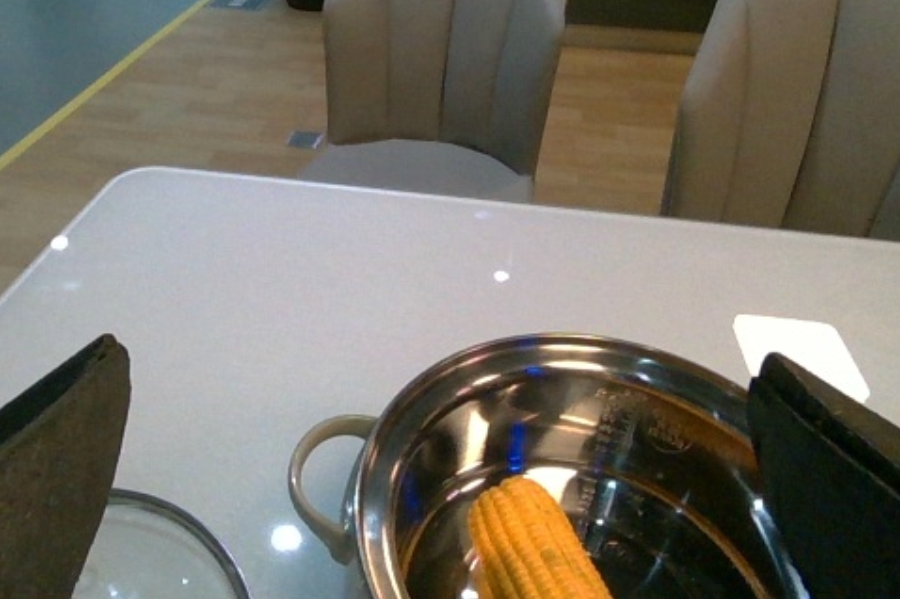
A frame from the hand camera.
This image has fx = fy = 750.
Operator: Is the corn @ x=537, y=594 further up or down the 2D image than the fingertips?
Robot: down
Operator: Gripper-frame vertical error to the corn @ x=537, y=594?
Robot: down: 23.7 centimetres
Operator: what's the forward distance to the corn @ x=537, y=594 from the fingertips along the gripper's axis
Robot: ~12.1 centimetres
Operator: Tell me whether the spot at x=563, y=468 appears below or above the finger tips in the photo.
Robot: below
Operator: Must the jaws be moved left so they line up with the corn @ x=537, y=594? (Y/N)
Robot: N
